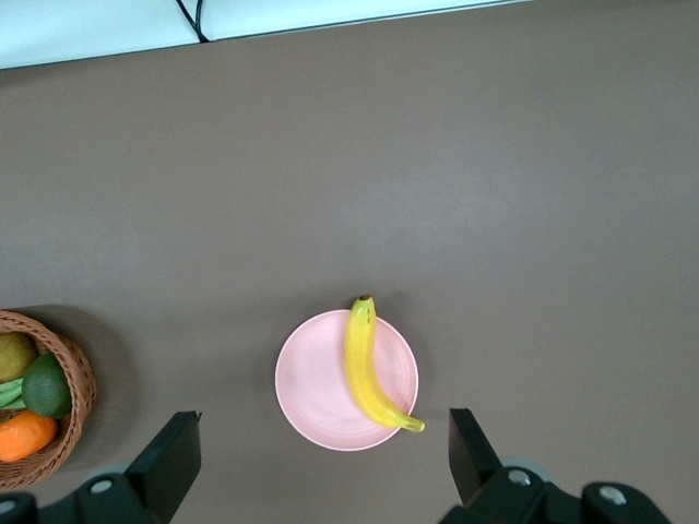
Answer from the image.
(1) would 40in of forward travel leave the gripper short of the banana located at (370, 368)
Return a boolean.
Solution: false
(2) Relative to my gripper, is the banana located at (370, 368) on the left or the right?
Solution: right
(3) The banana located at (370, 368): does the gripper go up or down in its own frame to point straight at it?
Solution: down
